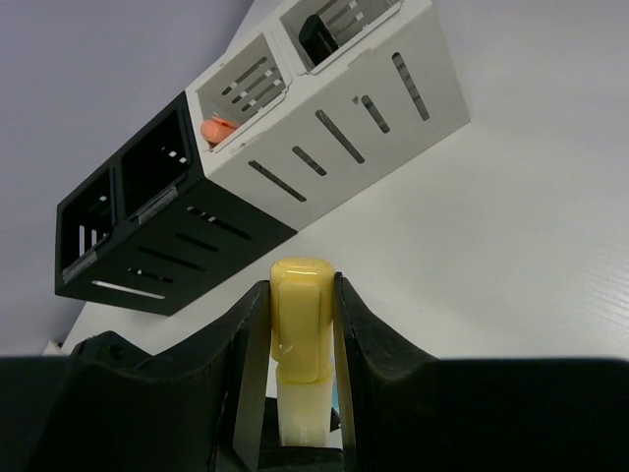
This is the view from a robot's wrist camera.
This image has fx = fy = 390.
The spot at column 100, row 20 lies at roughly 46.4 cm from the camera.
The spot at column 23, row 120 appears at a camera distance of 44.4 cm.
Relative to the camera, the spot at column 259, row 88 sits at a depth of 34.5 cm.
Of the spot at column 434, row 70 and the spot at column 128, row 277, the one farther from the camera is the spot at column 128, row 277.
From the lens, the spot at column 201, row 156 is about 29.3 cm away.
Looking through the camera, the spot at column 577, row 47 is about 30.4 cm away.
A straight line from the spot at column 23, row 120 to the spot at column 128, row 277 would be 25.7 cm long.
